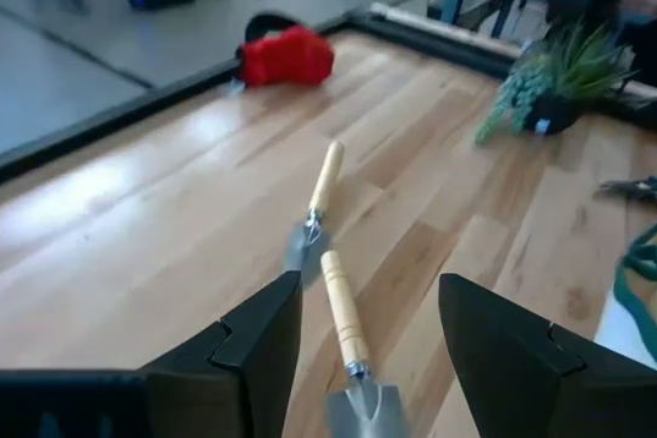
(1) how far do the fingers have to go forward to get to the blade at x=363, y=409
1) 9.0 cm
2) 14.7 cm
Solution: 1
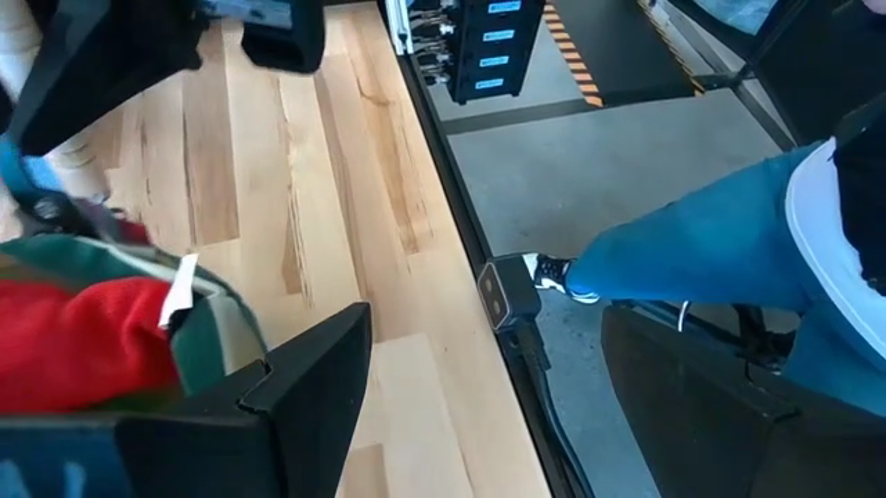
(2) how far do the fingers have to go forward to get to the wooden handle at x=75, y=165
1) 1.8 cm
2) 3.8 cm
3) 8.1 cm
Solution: 3
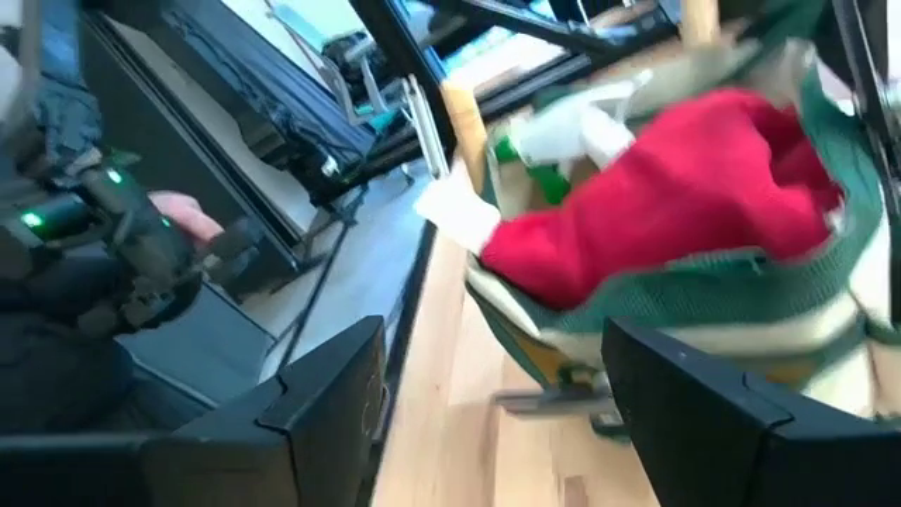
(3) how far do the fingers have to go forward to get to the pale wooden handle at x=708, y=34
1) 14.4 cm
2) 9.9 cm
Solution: 1
